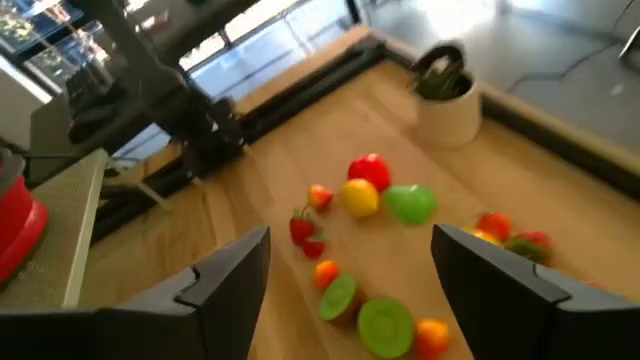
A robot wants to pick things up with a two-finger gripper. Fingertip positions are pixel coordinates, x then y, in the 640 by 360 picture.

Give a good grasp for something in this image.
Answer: [[339, 212], [384, 197]]

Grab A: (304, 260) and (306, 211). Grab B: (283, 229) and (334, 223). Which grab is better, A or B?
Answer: B

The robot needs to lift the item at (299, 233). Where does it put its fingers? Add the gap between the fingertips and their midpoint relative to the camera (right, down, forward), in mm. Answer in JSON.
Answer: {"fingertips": [[287, 247], [324, 223]], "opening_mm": 56, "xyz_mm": [-26, 70, 410]}

